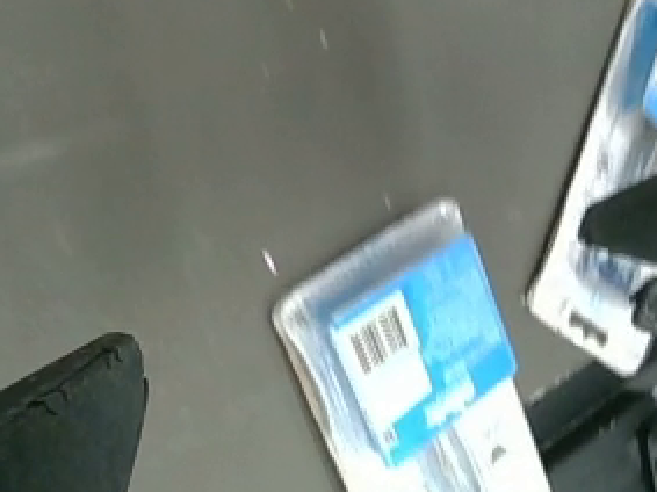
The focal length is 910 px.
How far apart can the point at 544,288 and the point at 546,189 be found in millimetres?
49

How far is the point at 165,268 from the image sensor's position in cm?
32.5

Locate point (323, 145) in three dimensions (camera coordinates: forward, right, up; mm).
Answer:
(361, -1, 40)

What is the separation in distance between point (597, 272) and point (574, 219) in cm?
3.2

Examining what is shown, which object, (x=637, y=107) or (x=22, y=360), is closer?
(x=22, y=360)

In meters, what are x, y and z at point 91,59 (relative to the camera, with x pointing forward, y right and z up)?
(0.304, -0.077, 0.062)

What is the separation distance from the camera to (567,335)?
453 millimetres

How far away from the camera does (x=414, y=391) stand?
14.52 inches

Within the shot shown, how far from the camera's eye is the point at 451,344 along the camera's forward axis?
37.9 cm

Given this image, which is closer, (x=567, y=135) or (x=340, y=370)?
(x=340, y=370)

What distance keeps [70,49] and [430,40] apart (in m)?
0.158

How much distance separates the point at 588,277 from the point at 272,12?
0.219 metres

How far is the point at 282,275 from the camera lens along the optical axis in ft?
1.157

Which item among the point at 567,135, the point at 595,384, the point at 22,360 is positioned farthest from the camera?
the point at 595,384

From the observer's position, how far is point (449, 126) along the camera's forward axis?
399 mm

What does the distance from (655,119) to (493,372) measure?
0.567ft

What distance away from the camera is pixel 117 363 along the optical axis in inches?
5.46

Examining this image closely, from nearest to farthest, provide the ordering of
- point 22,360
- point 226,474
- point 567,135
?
point 22,360 → point 226,474 → point 567,135

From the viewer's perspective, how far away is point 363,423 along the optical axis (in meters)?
0.360

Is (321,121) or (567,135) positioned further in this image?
(567,135)

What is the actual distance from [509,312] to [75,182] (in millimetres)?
217

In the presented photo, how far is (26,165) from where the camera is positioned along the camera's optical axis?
0.294 meters

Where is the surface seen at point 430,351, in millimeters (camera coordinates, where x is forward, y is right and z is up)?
(373, 43, -43)
